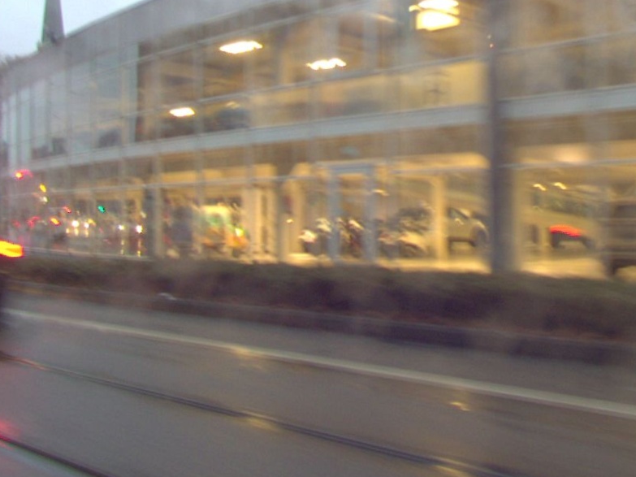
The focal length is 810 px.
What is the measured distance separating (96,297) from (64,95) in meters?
18.1

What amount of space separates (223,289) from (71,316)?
229cm

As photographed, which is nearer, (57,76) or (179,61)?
(179,61)

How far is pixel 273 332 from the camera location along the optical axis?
11.0 m

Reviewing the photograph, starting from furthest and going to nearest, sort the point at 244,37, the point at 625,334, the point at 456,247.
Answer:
the point at 456,247, the point at 244,37, the point at 625,334

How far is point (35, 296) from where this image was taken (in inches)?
391

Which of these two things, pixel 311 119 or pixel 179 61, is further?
pixel 179 61

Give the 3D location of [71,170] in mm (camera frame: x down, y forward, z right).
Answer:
(-2148, 26479, -7925)

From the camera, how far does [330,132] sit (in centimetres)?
1709

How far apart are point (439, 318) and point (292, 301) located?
2.40 metres

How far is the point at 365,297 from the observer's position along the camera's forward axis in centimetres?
1031

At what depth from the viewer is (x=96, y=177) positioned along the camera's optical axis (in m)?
25.1

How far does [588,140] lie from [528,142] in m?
1.20

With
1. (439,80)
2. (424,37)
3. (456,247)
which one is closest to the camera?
(439,80)

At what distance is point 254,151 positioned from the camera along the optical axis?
62.6 feet

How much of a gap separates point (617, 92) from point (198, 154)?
1098cm

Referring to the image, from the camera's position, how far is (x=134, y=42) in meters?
22.9

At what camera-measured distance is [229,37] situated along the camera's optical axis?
21.4m

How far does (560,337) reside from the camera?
8564 mm

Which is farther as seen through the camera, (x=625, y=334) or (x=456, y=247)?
(x=456, y=247)

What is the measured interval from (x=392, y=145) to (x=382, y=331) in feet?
26.7

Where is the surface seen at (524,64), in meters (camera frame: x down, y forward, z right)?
(-3.00, 14.08, 3.65)

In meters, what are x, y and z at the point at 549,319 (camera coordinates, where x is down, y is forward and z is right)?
(0.85, 8.68, 2.50)
